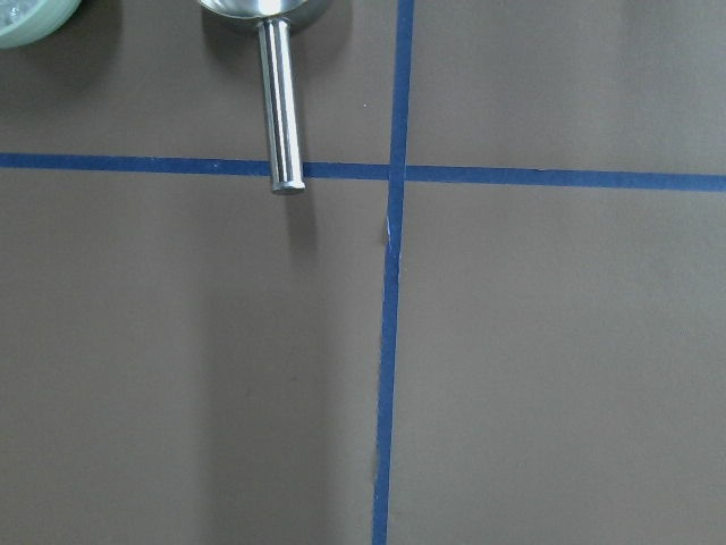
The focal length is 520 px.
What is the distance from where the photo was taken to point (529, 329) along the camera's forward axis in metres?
0.337

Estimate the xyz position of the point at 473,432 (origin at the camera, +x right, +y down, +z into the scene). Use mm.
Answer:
(72, 106, 344)

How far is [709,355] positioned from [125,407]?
385 millimetres

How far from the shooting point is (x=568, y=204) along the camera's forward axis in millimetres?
329

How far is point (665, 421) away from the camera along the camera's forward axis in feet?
1.099

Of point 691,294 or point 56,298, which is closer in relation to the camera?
point 691,294

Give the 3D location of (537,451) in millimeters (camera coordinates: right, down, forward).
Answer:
(112, 118, 342)

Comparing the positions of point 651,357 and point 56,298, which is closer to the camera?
point 651,357

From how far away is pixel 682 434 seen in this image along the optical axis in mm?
335

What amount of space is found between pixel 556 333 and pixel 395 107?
0.580ft

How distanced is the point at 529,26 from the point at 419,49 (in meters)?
0.069

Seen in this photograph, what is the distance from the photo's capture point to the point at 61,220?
354mm

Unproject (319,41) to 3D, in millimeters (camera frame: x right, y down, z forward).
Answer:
(-29, -146, 333)

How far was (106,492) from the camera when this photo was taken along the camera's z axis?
365 millimetres

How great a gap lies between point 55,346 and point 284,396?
163mm

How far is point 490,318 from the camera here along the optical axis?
33.8 centimetres

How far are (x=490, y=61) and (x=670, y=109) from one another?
0.114 metres

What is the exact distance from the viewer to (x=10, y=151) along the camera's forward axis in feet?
1.158

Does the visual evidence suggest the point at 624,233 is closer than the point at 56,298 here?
Yes

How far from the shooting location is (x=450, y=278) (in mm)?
338

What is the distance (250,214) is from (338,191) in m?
0.060
